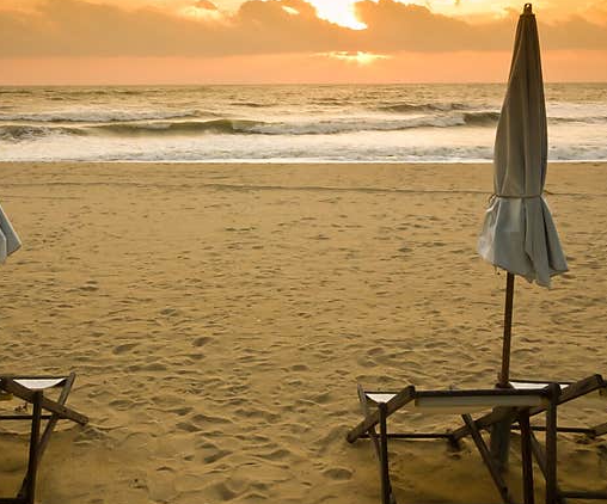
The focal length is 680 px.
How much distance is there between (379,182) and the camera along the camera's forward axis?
15.9 meters

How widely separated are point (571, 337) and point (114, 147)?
2373 centimetres

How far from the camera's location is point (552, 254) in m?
3.77

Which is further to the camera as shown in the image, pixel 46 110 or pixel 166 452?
pixel 46 110

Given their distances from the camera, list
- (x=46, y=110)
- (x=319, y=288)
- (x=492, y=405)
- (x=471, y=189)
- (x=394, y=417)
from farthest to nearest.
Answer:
(x=46, y=110), (x=471, y=189), (x=319, y=288), (x=394, y=417), (x=492, y=405)

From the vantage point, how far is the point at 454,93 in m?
80.5

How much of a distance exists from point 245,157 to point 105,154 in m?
5.30

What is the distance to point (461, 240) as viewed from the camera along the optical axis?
10.2 metres

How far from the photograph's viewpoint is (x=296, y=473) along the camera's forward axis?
13.5ft

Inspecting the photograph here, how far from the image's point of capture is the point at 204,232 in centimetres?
1055

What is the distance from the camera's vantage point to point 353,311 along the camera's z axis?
23.4ft

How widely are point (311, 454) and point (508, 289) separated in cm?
159

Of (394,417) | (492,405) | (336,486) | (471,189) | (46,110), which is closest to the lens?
(492,405)

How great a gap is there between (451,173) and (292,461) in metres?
13.8

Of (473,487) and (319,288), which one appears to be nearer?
(473,487)

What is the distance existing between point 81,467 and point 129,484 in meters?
0.37

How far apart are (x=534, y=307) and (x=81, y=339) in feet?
15.2

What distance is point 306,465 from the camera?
4227 mm

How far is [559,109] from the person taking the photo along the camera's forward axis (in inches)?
1985

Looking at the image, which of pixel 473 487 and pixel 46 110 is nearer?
pixel 473 487

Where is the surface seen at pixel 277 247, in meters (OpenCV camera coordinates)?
(-0.38, -0.07, 9.65)

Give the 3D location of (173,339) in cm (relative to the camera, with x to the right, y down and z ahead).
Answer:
(-119, 80, 618)

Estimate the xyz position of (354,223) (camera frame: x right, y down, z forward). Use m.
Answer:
(0.83, -0.48, 11.30)
